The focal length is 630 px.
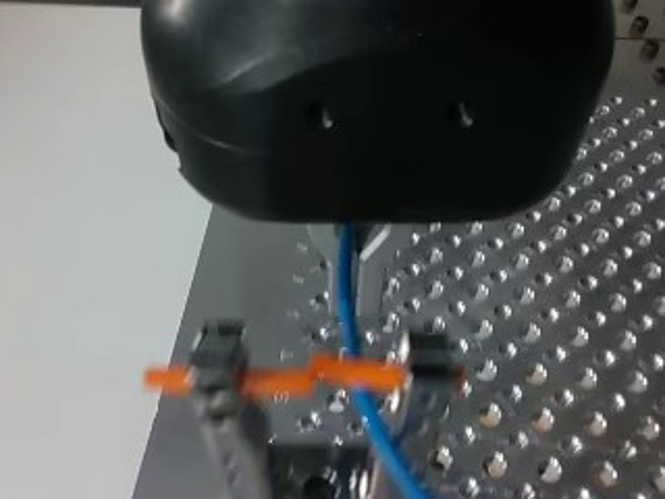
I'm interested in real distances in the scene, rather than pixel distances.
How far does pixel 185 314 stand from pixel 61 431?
2.75 inches

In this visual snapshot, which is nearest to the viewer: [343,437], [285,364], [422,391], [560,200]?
[422,391]

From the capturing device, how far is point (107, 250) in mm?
320

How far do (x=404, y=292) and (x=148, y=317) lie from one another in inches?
4.71

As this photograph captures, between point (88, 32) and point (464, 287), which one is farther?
point (88, 32)

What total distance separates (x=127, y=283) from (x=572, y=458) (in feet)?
0.692

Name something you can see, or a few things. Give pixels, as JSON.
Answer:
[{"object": "orange clip", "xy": [350, 371]}, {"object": "cable", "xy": [346, 302]}]

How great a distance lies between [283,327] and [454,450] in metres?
0.087

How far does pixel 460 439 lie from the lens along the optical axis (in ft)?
0.799

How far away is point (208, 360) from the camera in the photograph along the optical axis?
0.248 feet

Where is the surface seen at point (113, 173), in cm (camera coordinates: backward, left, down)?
(-36.0, 12.6, -4.4)

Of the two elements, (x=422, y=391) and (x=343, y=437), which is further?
(x=343, y=437)

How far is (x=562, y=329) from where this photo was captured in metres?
0.278

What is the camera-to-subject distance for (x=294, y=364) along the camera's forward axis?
0.865 ft

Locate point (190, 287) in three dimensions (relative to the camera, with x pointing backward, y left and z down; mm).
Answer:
(-300, 68, 18)

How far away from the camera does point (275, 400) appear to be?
0.830 ft

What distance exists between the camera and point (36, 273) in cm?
31.1

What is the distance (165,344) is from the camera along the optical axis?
282 mm
